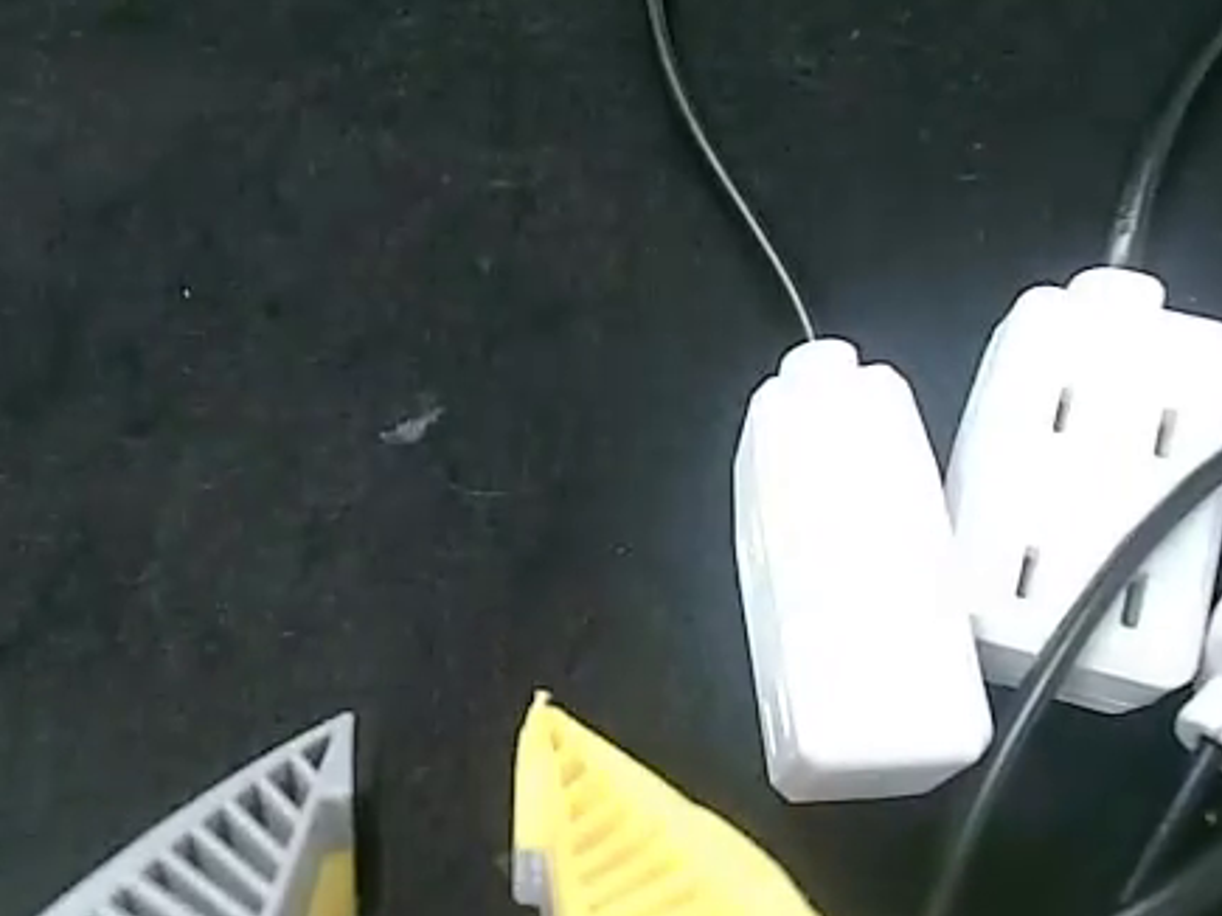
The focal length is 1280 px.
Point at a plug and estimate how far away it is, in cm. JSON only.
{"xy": [872, 701], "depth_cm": 13.5}
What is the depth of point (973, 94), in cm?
18.4
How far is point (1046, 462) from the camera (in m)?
0.150
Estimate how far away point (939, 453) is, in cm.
16.9
